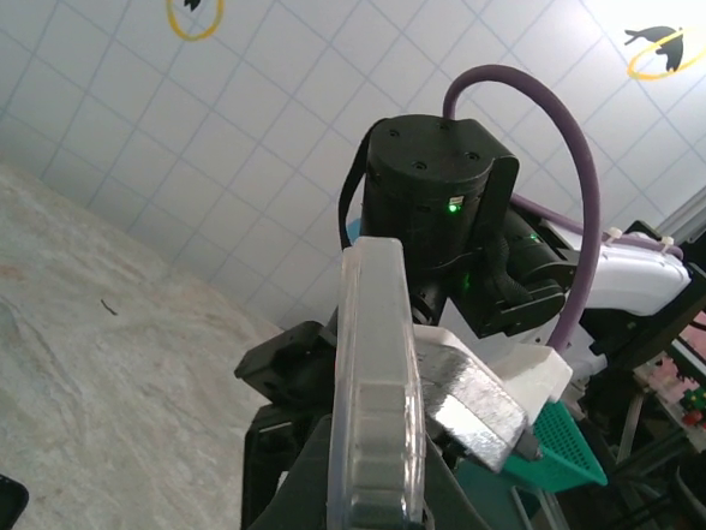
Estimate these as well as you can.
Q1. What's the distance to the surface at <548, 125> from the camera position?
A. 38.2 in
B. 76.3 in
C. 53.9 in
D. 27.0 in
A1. D.

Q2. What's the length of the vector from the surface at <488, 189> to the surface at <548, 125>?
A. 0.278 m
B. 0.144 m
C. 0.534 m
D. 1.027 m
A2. C.

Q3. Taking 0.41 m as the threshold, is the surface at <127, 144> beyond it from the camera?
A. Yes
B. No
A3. A.

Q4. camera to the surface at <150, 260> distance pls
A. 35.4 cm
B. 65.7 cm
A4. B.

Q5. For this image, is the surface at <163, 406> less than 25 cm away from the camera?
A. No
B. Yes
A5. A.

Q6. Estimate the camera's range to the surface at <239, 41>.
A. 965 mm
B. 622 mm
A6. B.

